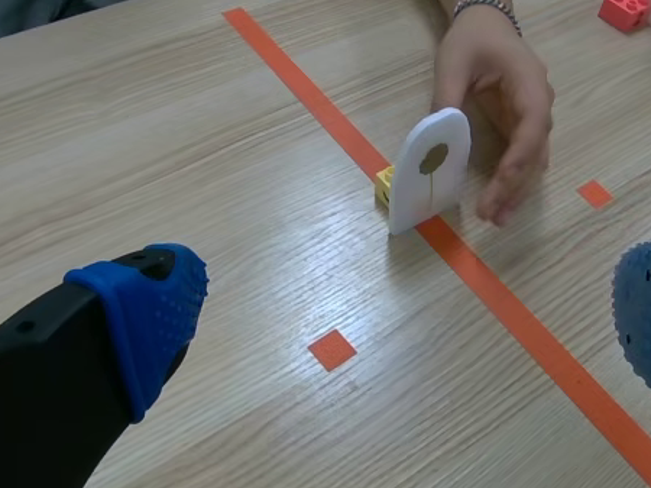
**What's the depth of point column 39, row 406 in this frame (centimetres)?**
roughly 7.8 centimetres

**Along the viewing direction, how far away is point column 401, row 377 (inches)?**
roughly 12.0 inches

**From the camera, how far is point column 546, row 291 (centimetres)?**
roughly 33.2 centimetres

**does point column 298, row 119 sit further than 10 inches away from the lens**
yep

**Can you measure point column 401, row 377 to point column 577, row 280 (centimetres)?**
roughly 12.7 centimetres

